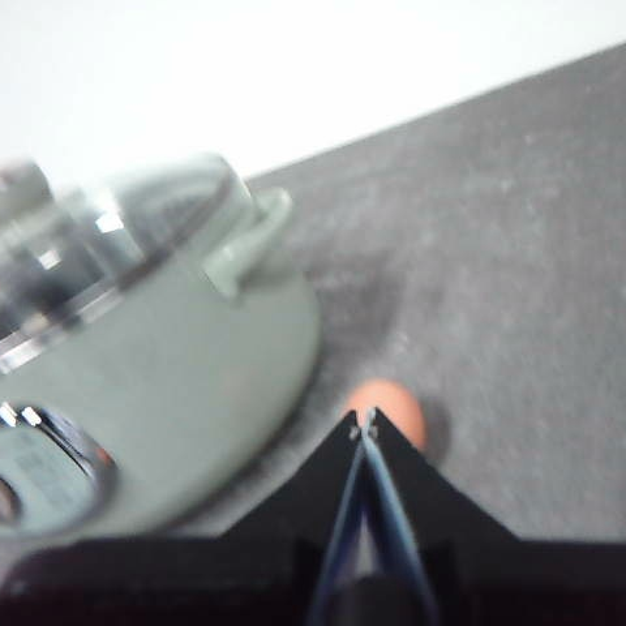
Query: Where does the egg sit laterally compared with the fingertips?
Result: 1.1 cm right.
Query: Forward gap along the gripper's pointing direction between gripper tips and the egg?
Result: 14.6 cm.
